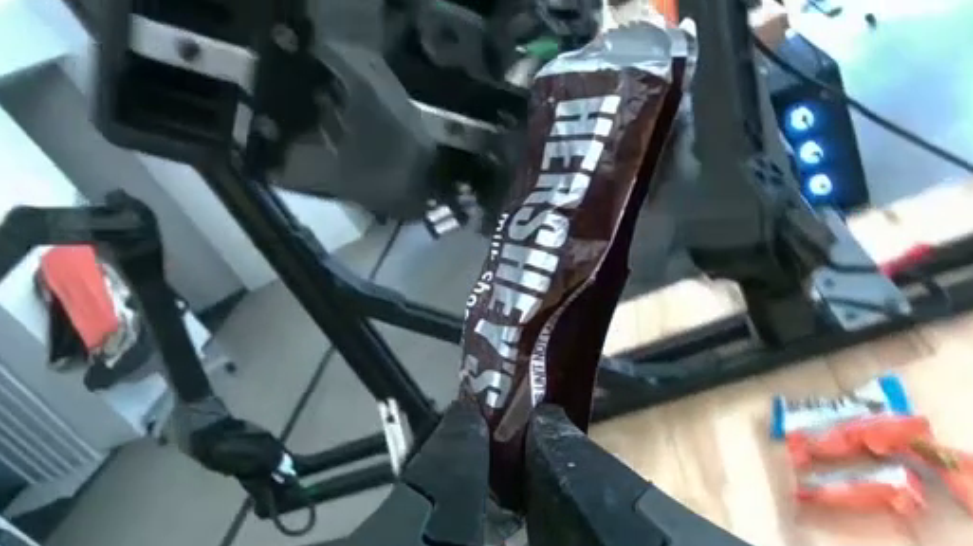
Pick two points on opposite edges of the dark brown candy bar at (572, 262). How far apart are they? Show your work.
Physical span: about 2.3 cm
Endpoints: (494, 239), (624, 278)
Span in the image = sqrt((624 - 494)^2 + (278 - 239)^2) = 136 px
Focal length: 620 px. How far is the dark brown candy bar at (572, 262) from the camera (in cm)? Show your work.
Depth = focal length * physical span / span in the image = 620 * 2.3 / 136 = 10.5 cm
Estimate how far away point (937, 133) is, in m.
1.988
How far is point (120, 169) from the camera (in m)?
4.181
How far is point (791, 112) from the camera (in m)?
1.781
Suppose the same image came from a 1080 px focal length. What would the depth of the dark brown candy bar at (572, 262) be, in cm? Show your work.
Depth = focal length * physical span / span in the image = 1080 * 2.3 / 136 = 18.3 cm
